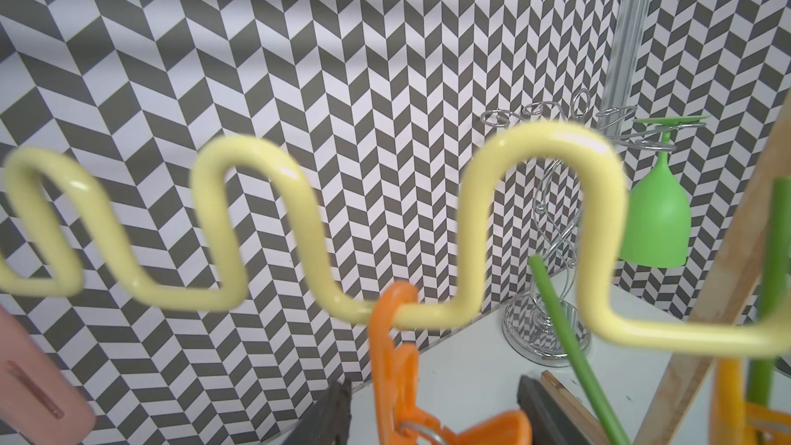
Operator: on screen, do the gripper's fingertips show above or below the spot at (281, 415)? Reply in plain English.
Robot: The gripper's fingertips appear above the spot at (281, 415) in the image.
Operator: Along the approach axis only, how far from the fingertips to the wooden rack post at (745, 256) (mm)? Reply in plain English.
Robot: Still 111 mm.
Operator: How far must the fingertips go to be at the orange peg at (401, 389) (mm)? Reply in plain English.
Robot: Looks like 19 mm.
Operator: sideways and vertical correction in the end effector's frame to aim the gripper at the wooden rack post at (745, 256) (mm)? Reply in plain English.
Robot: Move the gripper 229 mm right and 26 mm down.
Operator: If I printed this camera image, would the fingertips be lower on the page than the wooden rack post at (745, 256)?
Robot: Yes.
